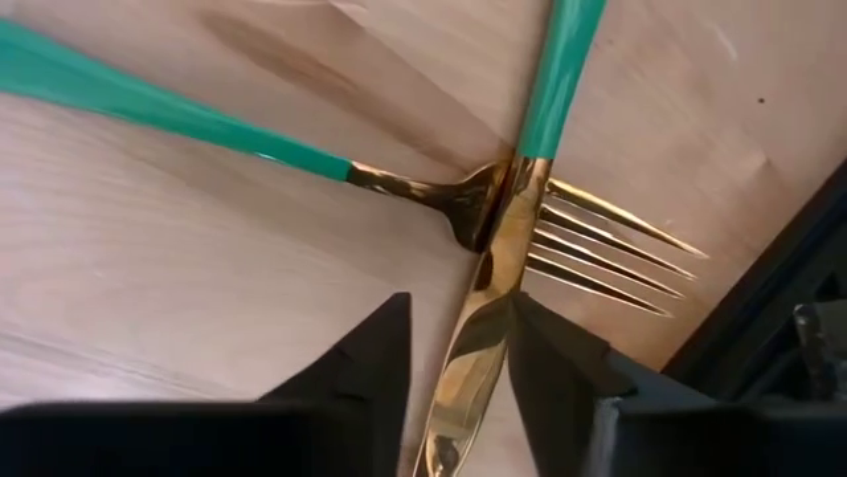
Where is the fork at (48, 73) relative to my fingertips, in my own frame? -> 7.9 centimeters to the left, 5.6 centimeters up, 1.2 centimeters back
